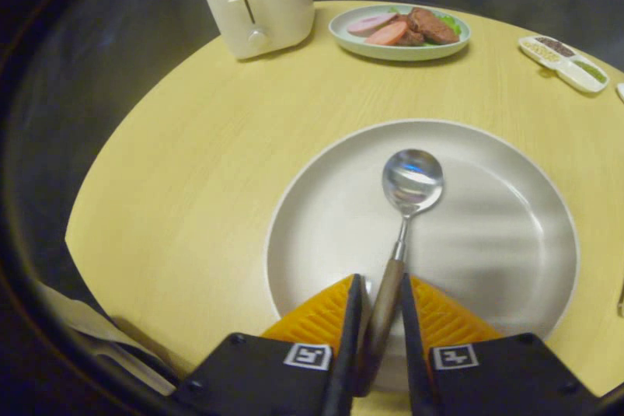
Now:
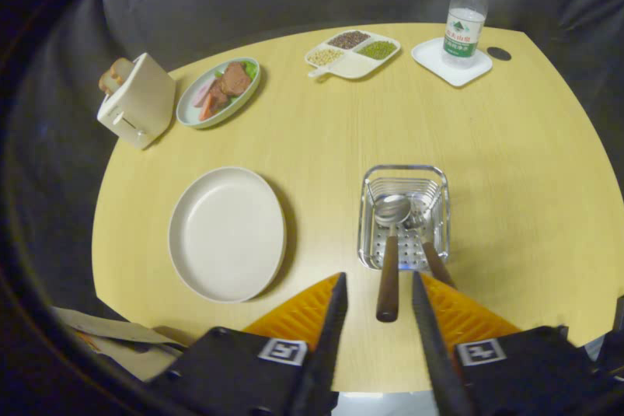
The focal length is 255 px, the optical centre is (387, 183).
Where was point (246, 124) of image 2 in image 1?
[457, 81]
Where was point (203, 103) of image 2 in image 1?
[379, 32]
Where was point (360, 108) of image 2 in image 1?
[596, 123]
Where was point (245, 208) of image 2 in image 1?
[475, 202]
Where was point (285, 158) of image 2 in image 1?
[528, 146]
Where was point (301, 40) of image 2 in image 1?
[498, 24]
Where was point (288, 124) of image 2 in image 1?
[524, 105]
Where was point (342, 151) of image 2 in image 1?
[591, 165]
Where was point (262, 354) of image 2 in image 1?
on the gripper
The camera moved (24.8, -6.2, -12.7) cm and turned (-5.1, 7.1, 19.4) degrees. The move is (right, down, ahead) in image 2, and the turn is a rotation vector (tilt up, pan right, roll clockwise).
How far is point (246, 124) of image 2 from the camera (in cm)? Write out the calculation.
In image 1: (457, 81)
Lens distortion: too large to triangulate
Depth ≈ 39.8 cm
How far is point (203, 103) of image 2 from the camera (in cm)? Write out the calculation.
In image 1: (379, 32)
Lens distortion: too large to triangulate
Depth ≈ 40.5 cm
